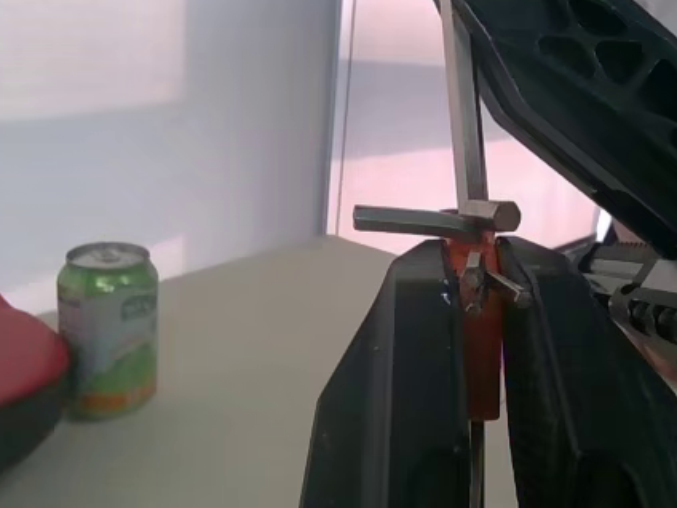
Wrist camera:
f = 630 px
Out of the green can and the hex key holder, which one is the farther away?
green can
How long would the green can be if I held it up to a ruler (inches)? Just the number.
4.9
